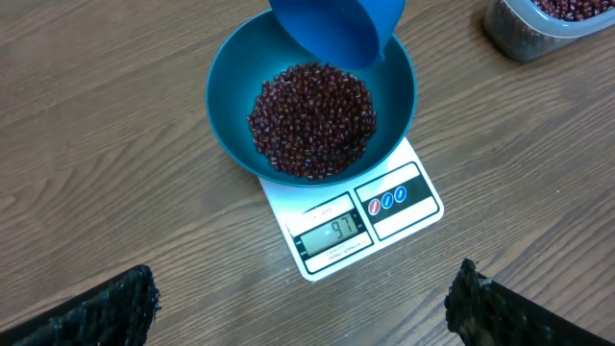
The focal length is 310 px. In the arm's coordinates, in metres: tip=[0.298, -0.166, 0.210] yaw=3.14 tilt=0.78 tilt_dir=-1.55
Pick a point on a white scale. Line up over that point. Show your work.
White scale: pixel (342, 220)
Where the gripper would land: (312, 281)
Error right in the picture: about 0.029 m
Error up in the picture: about 0.055 m
Picture right, in the arm's axes = (cos(yaw), sin(yaw)) = (cos(3.14), sin(3.14)) = (-1.000, 0.002)
Picture up, in the arm's axes = (-sin(yaw), cos(yaw)) = (-0.002, -1.000)
Move = error right * picture right + error up * picture up = 0.029 * (-1.000, 0.002) + 0.055 * (-0.002, -1.000) = (-0.029, -0.055) m
New position = tip + move = (0.298, -0.166) + (-0.029, -0.055) = (0.269, -0.221) m
Distance to move = sqrt((-0.029)^2 + (-0.055)^2) = 0.062 m
Lined up already (within 0.02 m)? 0.062 >= 0.02, so no
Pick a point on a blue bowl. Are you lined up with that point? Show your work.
Blue bowl: pixel (259, 51)
Where the gripper would land: (312, 281)
Error right in the picture: about -0.049 m
Error up in the picture: about 0.204 m
Picture right, in the arm's axes = (cos(yaw), sin(yaw)) = (cos(3.14), sin(3.14)) = (-1.000, 0.002)
Picture up, in the arm's axes = (-sin(yaw), cos(yaw)) = (-0.002, -1.000)
Move = error right * picture right + error up * picture up = -0.049 * (-1.000, 0.002) + 0.204 * (-0.002, -1.000) = (0.049, -0.204) m
New position = tip + move = (0.298, -0.166) + (0.049, -0.204) = (0.347, -0.370) m
Distance to move = sqrt(0.049^2 + (-0.204)^2) = 0.210 m
Lined up (within 0.02 m)? 0.210 >= 0.02, so no
